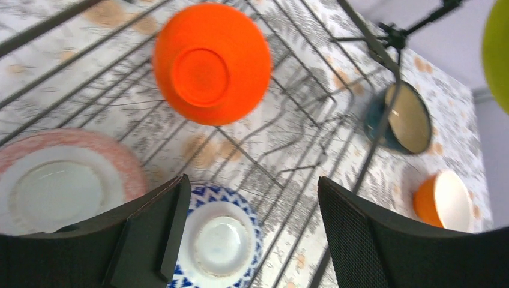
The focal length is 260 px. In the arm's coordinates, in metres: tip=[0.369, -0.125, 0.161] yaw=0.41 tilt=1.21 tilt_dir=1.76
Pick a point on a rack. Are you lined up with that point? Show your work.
Rack: at (289, 142)
Going straight down, the gripper lands at: (202, 192)
Offset right in the picture: about 0.140 m
Offset up in the picture: about 0.082 m
Picture right, in the arm's axes = (cos(yaw), sin(yaw)) = (cos(0.41), sin(0.41)) = (0.917, 0.399)
Picture up, in the arm's axes = (-sin(yaw), cos(yaw)) = (-0.399, 0.917)
Move = offset right * picture right + offset up * picture up = 0.140 * (0.917, 0.399) + 0.082 * (-0.399, 0.917) = (0.096, 0.131) m
Goal = tip + move = (0.369, -0.125) + (0.096, 0.131) = (0.465, 0.006) m
Length of the move = sqrt(0.096^2 + 0.131^2) = 0.162 m
Lined up (within 0.02 m)? 0.162 >= 0.02, so no
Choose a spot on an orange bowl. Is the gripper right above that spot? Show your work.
Orange bowl: at (210, 61)
Going straight down, the gripper lands at: (202, 192)
Offset right in the picture: about -0.017 m (measured parallel to the ground, though from here the point appears right of the landing spot)
Offset up in the picture: about 0.094 m
Picture right, in the arm's axes = (cos(yaw), sin(yaw)) = (cos(0.41), sin(0.41)) = (0.917, 0.399)
Picture up, in the arm's axes = (-sin(yaw), cos(yaw)) = (-0.399, 0.917)
Move = offset right * picture right + offset up * picture up = -0.017 * (0.917, 0.399) + 0.094 * (-0.399, 0.917) = (-0.053, 0.079) m
Goal = tip + move = (0.369, -0.125) + (-0.053, 0.079) = (0.316, -0.046) m
Length of the move = sqrt((-0.053)^2 + 0.079^2) = 0.095 m
Lined up (within 0.02 m)? 0.095 >= 0.02, so no
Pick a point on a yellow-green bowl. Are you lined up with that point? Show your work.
Yellow-green bowl: at (495, 41)
Going straight down, the gripper lands at: (202, 192)
Offset right in the picture: about 0.136 m
Offset up in the picture: about 0.090 m
Picture right, in the arm's axes = (cos(yaw), sin(yaw)) = (cos(0.41), sin(0.41)) = (0.917, 0.399)
Picture up, in the arm's axes = (-sin(yaw), cos(yaw)) = (-0.399, 0.917)
Move = offset right * picture right + offset up * picture up = 0.136 * (0.917, 0.399) + 0.090 * (-0.399, 0.917) = (0.089, 0.137) m
Goal = tip + move = (0.369, -0.125) + (0.089, 0.137) = (0.458, 0.012) m
Length of the move = sqrt(0.089^2 + 0.137^2) = 0.163 m
Lined up (within 0.02 m)? 0.163 >= 0.02, so no
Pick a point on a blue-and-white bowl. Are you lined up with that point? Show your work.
Blue-and-white bowl: at (219, 253)
Going straight down, the gripper lands at: (202, 192)
Offset right in the picture: about 0.012 m
Offset up in the picture: about -0.049 m
Picture right, in the arm's axes = (cos(yaw), sin(yaw)) = (cos(0.41), sin(0.41)) = (0.917, 0.399)
Picture up, in the arm's axes = (-sin(yaw), cos(yaw)) = (-0.399, 0.917)
Move = offset right * picture right + offset up * picture up = 0.012 * (0.917, 0.399) + (-0.049) * (-0.399, 0.917) = (0.031, -0.040) m
Goal = tip + move = (0.369, -0.125) + (0.031, -0.040) = (0.400, -0.165) m
Length of the move = sqrt(0.031^2 + (-0.040)^2) = 0.051 m
Lined up (within 0.02 m)? 0.051 >= 0.02, so no
